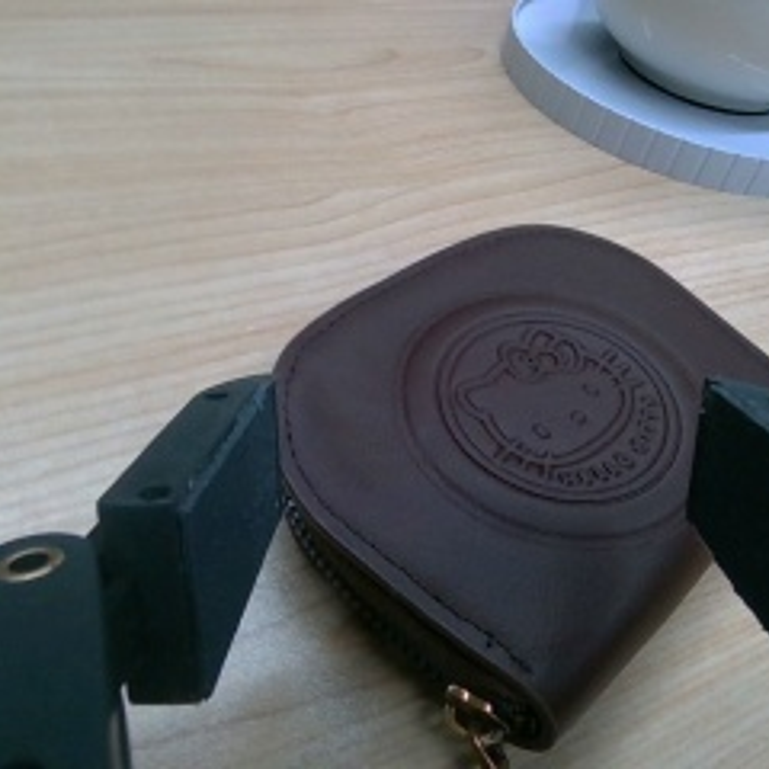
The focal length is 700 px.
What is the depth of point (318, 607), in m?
0.131
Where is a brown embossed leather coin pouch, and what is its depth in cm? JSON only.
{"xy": [491, 382], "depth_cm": 14.0}
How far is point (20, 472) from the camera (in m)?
0.138
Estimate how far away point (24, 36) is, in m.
0.250
